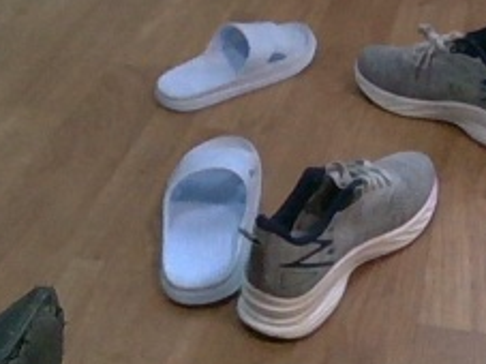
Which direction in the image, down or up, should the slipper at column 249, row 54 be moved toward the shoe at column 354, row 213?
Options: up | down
down
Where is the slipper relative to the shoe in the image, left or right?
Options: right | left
left
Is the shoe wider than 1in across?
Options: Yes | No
Yes
